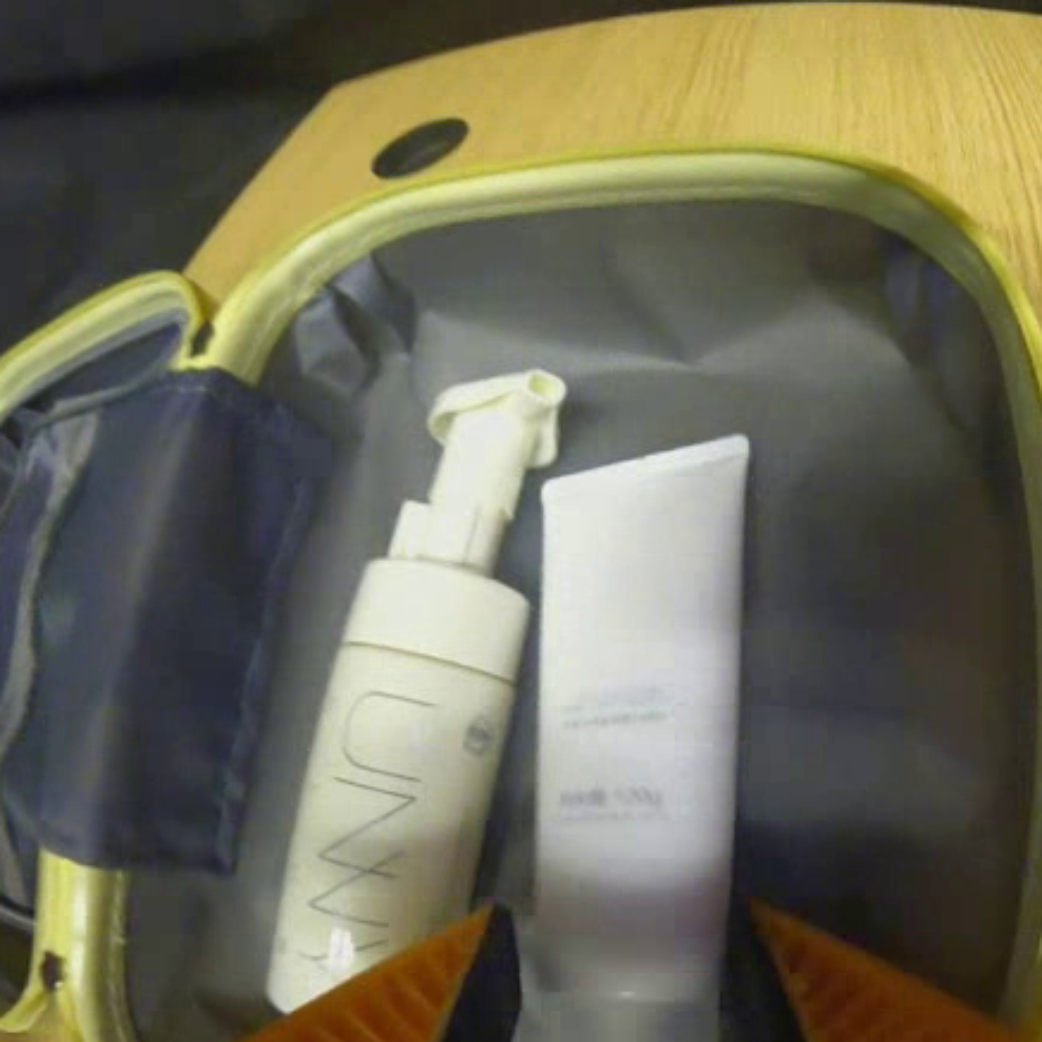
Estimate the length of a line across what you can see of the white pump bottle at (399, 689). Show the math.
Actual span ≈ 4.3 cm
Edge pixels: (332, 675), (514, 714)
Span in the image = √((514 - 332)² + (714 - 675)²) = 186 px
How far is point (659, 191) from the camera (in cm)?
16.8
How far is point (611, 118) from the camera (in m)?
0.287
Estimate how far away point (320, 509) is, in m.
0.210
